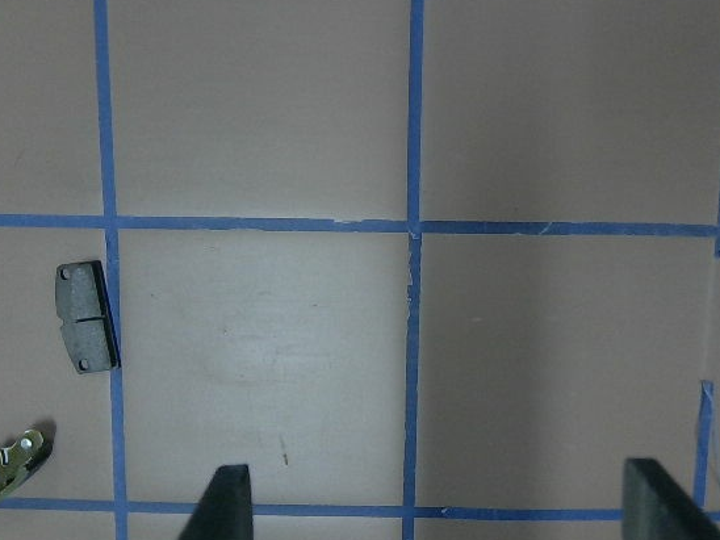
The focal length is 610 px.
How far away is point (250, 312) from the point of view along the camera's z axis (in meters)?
0.497

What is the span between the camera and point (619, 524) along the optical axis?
0.508 m

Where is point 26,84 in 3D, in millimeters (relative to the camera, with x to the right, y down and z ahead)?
(-258, -144, 480)

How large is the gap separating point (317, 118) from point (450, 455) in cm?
29.3

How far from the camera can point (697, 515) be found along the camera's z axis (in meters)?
0.116

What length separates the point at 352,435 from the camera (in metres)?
0.508

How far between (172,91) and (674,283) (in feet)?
1.386

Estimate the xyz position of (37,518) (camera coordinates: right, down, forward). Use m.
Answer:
(-0.273, 0.211, 0.532)

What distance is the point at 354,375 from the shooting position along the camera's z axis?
1.642 feet

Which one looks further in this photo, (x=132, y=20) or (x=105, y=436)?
(x=105, y=436)

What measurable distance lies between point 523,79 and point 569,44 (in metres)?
0.043

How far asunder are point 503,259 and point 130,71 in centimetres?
32.5

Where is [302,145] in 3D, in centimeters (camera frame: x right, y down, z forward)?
(-4.4, -9.7, 47.6)

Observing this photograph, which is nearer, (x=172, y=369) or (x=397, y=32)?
(x=397, y=32)

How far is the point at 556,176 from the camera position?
0.469 m

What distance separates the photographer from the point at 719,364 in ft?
1.587

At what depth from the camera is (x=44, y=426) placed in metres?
0.520

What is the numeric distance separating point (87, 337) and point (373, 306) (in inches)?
9.01

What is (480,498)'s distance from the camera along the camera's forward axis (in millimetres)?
510

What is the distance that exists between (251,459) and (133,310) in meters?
0.156

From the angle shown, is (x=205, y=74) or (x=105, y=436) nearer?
(x=205, y=74)
